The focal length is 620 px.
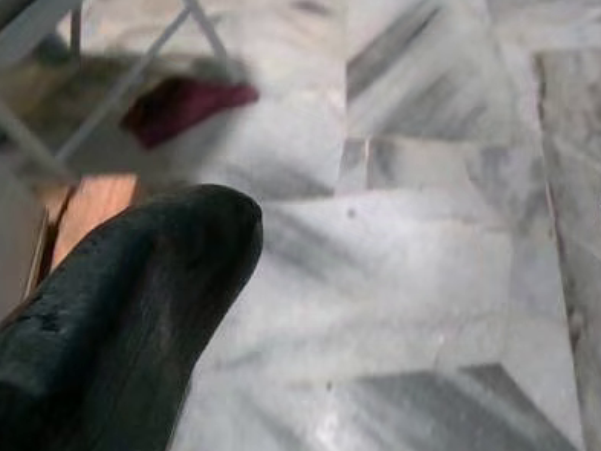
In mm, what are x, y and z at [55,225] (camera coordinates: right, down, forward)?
(-308, -2, 827)

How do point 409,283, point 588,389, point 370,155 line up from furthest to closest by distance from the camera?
point 370,155 → point 409,283 → point 588,389

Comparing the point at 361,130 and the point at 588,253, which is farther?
the point at 361,130

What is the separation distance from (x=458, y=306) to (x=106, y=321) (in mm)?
839

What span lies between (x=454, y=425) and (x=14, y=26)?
743mm

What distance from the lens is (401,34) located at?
1.192 m

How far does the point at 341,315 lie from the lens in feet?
2.911

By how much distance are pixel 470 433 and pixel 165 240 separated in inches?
30.41

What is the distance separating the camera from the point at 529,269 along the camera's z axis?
2.854ft

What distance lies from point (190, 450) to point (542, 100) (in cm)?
77.9

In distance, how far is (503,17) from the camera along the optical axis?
3.823 feet

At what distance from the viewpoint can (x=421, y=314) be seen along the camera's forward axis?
86.6 centimetres

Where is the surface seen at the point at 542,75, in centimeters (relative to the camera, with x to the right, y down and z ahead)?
(43.8, -27.2, 106.4)

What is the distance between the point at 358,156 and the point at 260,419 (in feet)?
1.460

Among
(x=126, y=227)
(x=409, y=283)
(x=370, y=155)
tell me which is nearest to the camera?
(x=126, y=227)

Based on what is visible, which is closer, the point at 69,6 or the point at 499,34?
the point at 69,6

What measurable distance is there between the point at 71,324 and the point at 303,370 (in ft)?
2.667

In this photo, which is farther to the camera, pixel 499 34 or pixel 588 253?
pixel 499 34

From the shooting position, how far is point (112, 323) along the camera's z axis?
6.4 cm

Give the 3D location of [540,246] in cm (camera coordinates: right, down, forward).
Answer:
(35.4, 3.2, 88.5)

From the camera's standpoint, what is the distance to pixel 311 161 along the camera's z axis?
1.050 m

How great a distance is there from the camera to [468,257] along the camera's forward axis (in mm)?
898

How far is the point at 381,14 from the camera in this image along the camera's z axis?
1236 mm
